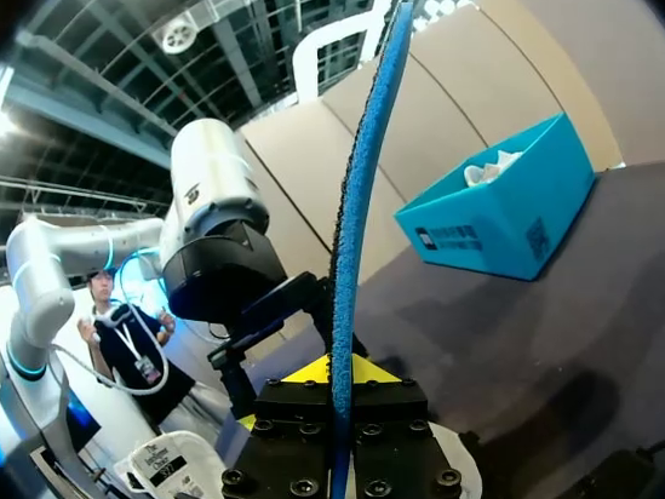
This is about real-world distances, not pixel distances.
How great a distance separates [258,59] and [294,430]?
632.3 centimetres

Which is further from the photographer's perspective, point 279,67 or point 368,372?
point 279,67

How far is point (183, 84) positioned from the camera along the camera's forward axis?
3.72 metres

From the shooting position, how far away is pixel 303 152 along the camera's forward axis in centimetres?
161.8

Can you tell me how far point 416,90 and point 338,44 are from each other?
15.568 ft

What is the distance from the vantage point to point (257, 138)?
151.3 centimetres

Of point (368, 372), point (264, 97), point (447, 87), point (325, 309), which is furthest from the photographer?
point (264, 97)

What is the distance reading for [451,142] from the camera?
5.253 ft

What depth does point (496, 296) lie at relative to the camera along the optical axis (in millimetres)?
291

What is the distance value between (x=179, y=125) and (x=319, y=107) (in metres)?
4.98

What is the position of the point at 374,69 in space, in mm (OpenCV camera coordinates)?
(305, -1381, 1578)

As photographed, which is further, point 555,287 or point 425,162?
point 425,162

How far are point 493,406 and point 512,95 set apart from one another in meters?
2.03

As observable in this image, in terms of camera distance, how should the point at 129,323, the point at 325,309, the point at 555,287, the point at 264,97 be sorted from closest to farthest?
the point at 325,309
the point at 555,287
the point at 129,323
the point at 264,97

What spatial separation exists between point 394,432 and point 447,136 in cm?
195.1

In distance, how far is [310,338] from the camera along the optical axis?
26.77 inches

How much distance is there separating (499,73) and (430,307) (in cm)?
191.3

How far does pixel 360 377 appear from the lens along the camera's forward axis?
0.289 feet

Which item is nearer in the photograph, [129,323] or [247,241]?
[247,241]

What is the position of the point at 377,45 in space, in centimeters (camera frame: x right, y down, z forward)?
(99.4, -489.0, 457.0)

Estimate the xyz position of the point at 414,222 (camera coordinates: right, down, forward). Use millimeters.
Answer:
(169, -57, 505)

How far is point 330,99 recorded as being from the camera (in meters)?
1.75

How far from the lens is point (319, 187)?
1609 millimetres
